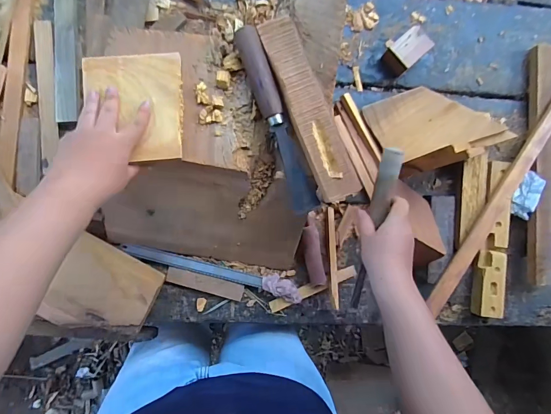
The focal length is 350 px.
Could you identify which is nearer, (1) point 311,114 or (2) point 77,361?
(1) point 311,114

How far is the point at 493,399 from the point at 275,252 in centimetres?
119.8

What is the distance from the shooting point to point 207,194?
1.703 ft

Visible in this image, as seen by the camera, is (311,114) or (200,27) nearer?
(311,114)

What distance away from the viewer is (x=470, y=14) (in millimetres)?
705

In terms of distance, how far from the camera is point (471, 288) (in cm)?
65.5

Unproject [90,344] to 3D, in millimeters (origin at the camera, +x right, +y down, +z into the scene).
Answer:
(-616, 458, 1162)

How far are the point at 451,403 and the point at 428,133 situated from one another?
1.446 feet

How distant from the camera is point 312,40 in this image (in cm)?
50.3

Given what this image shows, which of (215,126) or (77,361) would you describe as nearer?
(215,126)

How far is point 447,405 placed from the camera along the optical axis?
0.347 metres

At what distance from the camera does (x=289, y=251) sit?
23.53 inches

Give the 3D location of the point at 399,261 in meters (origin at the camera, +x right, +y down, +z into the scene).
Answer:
(0.159, 0.069, 0.448)

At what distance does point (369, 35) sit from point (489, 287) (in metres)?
0.525

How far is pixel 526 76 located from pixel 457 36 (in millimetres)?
165

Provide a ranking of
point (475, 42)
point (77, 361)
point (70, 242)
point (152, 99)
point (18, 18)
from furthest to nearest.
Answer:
point (77, 361) → point (475, 42) → point (18, 18) → point (152, 99) → point (70, 242)

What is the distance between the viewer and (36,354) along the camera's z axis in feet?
3.835

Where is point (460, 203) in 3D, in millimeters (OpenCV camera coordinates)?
(340, -7, 644)

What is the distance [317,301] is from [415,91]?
16.52 inches

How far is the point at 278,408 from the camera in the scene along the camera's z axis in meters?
0.344

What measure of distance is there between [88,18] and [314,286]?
0.623 metres

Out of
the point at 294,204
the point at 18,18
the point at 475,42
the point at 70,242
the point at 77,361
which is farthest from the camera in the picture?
the point at 77,361

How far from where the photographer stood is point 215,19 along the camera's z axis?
0.651 metres
